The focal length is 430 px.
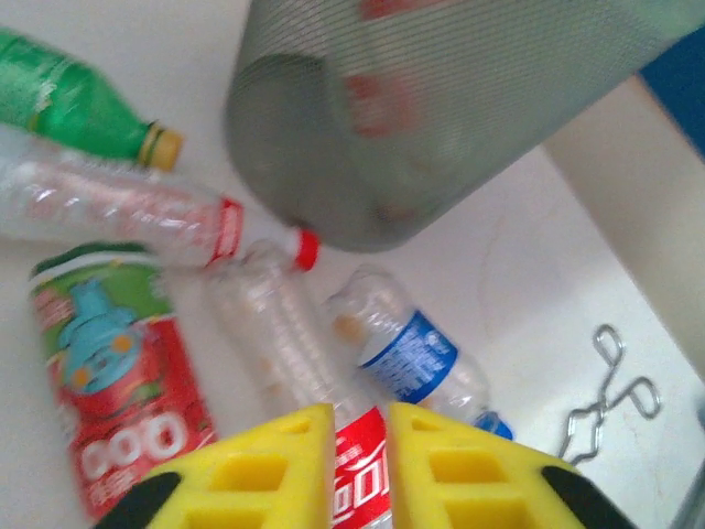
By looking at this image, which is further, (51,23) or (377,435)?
(51,23)

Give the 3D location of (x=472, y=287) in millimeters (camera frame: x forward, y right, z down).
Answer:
(412, 113, 22)

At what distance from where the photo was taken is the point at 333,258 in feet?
1.142

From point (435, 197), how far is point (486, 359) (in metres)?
0.161

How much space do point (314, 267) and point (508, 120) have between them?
0.566 feet

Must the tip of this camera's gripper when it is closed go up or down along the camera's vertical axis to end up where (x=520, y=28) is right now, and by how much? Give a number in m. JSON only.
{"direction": "up", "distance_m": 0.137}

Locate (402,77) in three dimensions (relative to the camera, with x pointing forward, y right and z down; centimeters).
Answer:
(22.1, 2.5, -9.5)

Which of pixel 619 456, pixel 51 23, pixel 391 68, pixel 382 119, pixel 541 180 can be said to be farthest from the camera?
pixel 541 180

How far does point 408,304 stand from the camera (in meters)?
0.290

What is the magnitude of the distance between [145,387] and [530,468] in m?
0.170

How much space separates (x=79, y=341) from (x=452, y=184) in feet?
0.742

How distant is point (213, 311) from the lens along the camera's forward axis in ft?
0.906

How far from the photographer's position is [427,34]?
0.200 meters

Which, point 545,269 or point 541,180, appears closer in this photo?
point 545,269

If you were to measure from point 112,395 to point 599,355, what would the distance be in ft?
1.520

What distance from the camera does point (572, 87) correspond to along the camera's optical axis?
0.214 metres

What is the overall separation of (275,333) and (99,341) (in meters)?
0.097

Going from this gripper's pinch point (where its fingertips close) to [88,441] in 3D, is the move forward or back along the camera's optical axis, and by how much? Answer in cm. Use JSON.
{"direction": "forward", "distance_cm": 8.1}

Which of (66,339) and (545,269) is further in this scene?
(545,269)

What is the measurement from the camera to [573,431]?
1.270 ft

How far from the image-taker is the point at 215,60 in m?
0.388

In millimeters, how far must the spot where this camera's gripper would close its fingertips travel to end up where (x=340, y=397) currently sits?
156

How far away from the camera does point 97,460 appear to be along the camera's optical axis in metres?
0.172

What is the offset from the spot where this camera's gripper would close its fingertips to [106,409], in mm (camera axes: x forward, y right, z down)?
(84, -104, 25)

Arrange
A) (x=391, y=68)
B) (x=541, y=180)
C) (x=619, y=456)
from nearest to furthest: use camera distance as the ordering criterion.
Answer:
(x=391, y=68) → (x=619, y=456) → (x=541, y=180)

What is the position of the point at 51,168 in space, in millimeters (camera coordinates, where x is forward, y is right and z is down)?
(215, -152, -48)

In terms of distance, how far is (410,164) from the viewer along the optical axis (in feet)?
0.880
